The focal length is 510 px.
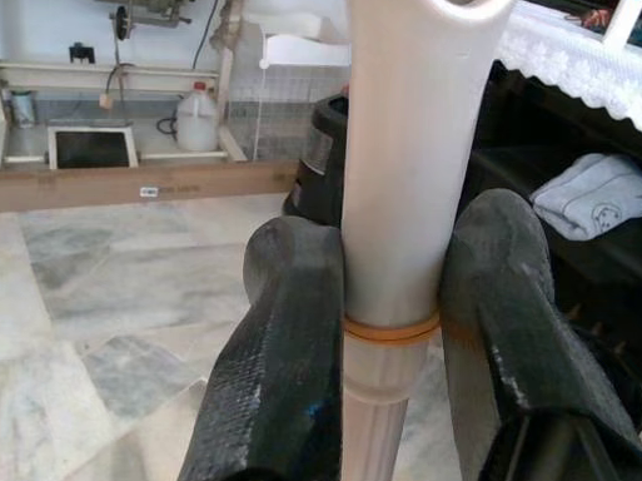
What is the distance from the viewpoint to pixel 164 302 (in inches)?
49.37

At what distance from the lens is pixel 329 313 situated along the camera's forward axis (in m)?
0.075

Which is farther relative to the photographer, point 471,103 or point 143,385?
point 143,385

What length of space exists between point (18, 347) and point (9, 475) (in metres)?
0.278

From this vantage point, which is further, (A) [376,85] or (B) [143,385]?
(B) [143,385]

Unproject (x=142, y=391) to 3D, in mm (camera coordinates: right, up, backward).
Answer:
(-354, -299, -1051)

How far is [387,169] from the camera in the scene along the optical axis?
80mm

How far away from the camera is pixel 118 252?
1.369 m

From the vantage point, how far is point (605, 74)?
96.9 cm

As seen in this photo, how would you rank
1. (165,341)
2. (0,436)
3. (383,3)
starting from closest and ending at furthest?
(383,3) → (0,436) → (165,341)

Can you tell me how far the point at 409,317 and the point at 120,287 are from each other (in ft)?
4.193

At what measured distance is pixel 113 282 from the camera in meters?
1.278

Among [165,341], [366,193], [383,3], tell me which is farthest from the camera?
[165,341]

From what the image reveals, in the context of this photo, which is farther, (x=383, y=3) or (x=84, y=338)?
(x=84, y=338)

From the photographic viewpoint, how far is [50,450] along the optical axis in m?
0.936

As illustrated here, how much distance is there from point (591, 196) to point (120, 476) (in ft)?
3.288

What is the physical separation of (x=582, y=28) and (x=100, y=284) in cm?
131.1

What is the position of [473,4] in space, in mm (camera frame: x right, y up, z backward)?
(21, 32, -67)

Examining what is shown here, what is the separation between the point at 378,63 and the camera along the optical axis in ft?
0.232

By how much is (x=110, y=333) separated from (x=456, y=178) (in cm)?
119.2

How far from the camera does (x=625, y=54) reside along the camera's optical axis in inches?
37.77

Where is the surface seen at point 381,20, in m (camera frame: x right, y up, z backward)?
(0.008, 0.029, -0.066)

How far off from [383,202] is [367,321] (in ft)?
0.088
